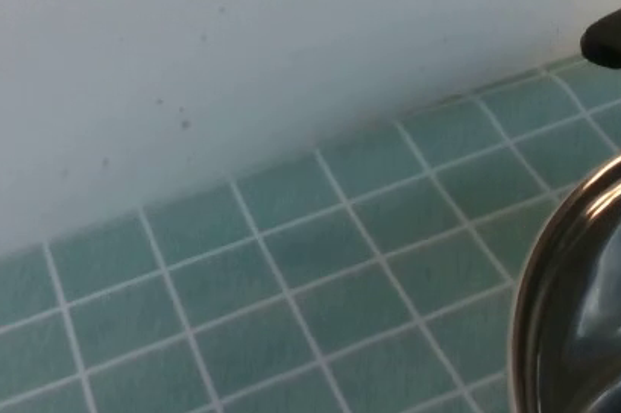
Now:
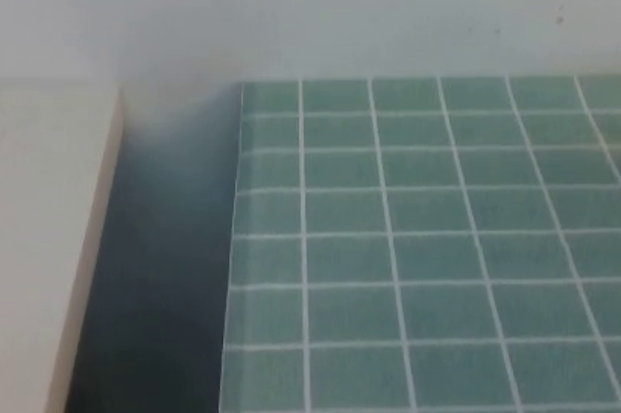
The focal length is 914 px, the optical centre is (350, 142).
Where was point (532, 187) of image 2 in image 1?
[200, 410]
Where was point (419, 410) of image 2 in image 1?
out of view
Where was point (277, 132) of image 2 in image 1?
out of view
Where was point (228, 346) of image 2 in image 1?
out of view
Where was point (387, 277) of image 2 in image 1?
out of view
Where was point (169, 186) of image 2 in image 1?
out of view
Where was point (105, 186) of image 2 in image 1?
out of view
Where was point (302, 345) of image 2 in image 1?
out of view
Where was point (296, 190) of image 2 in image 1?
out of view
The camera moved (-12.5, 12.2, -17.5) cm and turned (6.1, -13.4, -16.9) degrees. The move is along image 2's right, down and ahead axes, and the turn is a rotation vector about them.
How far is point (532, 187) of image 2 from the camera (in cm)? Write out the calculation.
Same point in image 1: (200, 410)
Lens distortion: small
Corrected for the turn = (200, 410) rotated by (-6.1, 13.4, 16.9) degrees = (324, 486)
Shift in y = 486 - 187 = 299 px
Pixels from centre = 486 - 142 = 344 px
Depth = (focal length * move down - pixels from centre * move ahead) / shift = (914 * 12.2 - 344 * (-17.5)) / 299 = (11150.8 - (-6020)) / 299 = 17170.8 / 299 = 57.4 cm
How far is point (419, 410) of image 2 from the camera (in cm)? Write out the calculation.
Same point in image 1: out of view, so can't triangulate
Depth by eye: about 43.6 cm
